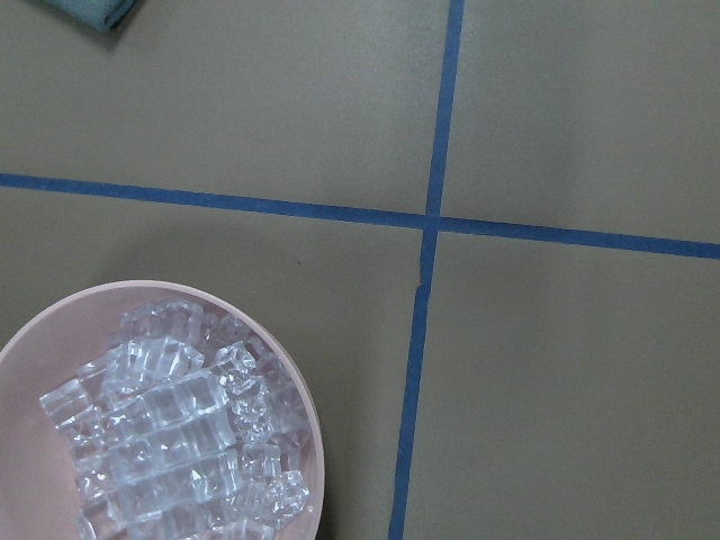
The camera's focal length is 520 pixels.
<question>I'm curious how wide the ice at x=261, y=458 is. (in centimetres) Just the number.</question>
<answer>2.3</answer>
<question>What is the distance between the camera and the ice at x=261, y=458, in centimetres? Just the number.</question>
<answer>31.4</answer>
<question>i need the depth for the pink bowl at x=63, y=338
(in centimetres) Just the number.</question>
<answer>30.9</answer>
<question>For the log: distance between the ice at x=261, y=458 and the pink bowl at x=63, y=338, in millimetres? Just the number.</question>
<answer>138</answer>
